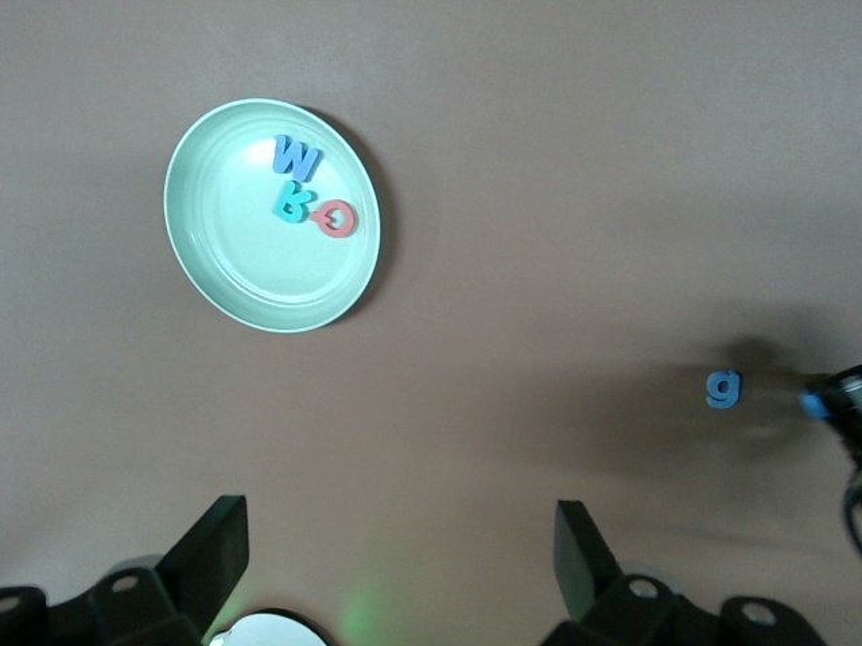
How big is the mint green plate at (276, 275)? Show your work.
Real span ≈ 19.7 cm
Opposite edges: (272, 101), (272, 330)
Span in pixels = 330 - 101 = 229 px
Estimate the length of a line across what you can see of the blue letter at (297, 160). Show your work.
Real span ≈ 3.7 cm
Opposite edges: (275, 151), (314, 167)
Span in pixels = sqrt((314 - 275)^2 + (167 - 151)^2) = 42 px
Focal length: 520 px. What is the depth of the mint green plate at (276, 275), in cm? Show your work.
Depth = focal length * real span / span in pixels = 520 * 19.7 / 229 = 44.7 cm
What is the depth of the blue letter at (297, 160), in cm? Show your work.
Depth = focal length * real span / span in pixels = 520 * 3.7 / 42 = 45.8 cm
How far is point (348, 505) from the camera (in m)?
0.567
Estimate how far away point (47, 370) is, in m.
0.582
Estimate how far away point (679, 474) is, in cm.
48.2
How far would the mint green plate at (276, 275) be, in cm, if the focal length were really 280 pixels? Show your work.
Depth = focal length * real span / span in pixels = 280 * 19.7 / 229 = 24.1 cm
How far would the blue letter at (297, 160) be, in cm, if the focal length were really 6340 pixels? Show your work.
Depth = focal length * real span / span in pixels = 6340 * 3.7 / 42 = 558.5 cm
